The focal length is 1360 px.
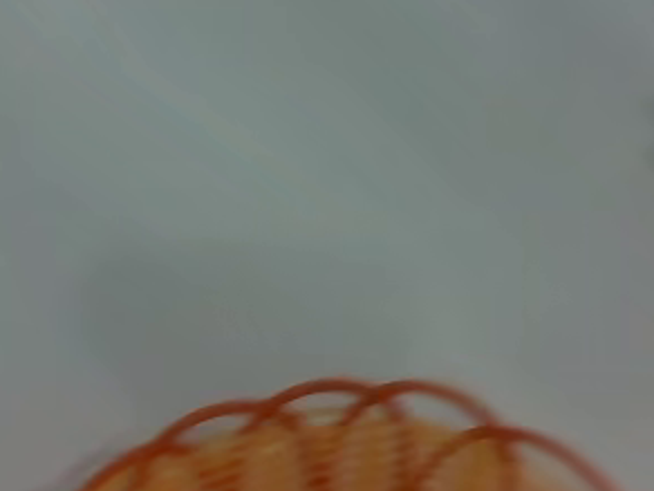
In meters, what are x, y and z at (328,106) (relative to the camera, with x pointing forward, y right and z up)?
(0.479, 0.001, 0.049)

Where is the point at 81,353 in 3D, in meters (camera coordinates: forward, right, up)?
(0.378, -0.068, -0.030)

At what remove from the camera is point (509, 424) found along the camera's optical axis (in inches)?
16.91

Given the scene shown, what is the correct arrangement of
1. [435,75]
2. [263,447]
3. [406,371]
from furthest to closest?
[435,75], [406,371], [263,447]

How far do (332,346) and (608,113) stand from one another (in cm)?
18.7

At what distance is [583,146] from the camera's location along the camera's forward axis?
52.8cm

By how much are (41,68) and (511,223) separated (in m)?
0.172

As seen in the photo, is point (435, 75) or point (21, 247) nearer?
point (21, 247)

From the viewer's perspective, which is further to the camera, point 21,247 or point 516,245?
point 516,245

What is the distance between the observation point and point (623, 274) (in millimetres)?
495

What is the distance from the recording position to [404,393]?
41.3cm

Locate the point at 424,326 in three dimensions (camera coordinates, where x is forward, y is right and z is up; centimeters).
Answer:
(43.9, 3.1, -2.5)

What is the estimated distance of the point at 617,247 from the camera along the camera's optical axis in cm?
50.2

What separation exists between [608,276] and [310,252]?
0.380 ft

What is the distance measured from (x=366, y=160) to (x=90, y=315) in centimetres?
12.8

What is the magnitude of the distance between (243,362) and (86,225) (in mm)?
62

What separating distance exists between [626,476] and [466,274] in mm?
79

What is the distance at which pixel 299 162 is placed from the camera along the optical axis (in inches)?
18.03

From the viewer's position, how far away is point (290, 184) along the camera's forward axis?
0.450 m

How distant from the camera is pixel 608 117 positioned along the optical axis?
545mm

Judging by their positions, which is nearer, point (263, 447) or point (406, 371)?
point (263, 447)

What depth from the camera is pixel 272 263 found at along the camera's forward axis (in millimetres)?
427

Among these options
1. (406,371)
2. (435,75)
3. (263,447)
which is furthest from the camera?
(435,75)
